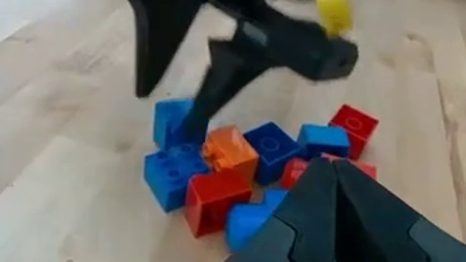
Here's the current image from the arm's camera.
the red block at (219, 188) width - 3.8 centimetres
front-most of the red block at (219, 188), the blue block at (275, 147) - the red block
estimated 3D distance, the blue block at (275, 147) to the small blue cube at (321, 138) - 3.2 centimetres
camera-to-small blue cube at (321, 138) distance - 30.7 centimetres
